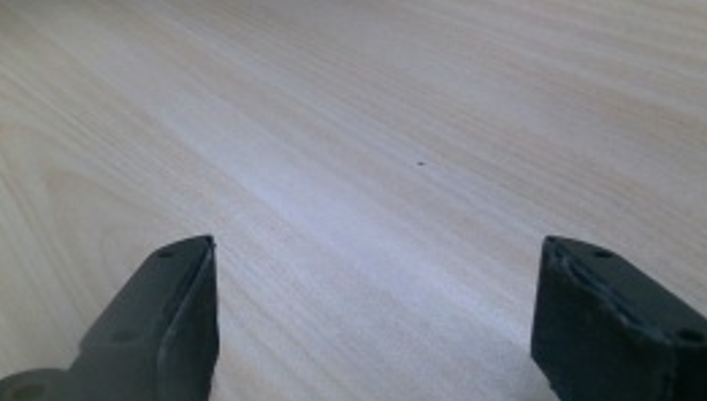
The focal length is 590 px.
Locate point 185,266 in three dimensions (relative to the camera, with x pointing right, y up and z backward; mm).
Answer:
(-25, -10, -87)

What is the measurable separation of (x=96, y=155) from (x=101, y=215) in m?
0.026

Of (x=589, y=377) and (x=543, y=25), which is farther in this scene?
(x=543, y=25)

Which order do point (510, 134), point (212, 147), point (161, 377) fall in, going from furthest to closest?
point (212, 147) > point (510, 134) > point (161, 377)

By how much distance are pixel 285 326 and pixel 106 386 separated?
3.16 inches

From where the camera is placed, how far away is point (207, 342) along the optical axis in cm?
9.3

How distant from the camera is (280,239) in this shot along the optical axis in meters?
0.158

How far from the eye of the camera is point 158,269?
8.6cm

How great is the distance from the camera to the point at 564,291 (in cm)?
9.1

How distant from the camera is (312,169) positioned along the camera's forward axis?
6.64 inches

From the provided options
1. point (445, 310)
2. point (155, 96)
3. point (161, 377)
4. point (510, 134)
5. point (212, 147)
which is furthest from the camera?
point (155, 96)

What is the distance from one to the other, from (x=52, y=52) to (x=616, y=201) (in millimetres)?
213

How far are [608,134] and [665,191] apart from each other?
21 millimetres

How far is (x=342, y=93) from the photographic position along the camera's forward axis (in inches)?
7.20

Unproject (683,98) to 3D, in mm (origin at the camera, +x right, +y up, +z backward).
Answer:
(83, 25, -154)

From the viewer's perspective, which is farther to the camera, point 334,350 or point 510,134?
point 510,134

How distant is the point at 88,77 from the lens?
219 mm

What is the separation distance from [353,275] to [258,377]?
34 millimetres

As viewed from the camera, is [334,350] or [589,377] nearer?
[589,377]

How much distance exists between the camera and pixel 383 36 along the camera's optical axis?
0.192 metres

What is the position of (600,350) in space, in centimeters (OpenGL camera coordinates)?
(3.4, -2.1, -8.2)

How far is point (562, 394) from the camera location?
0.095 meters

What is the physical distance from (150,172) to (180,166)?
1.1 cm
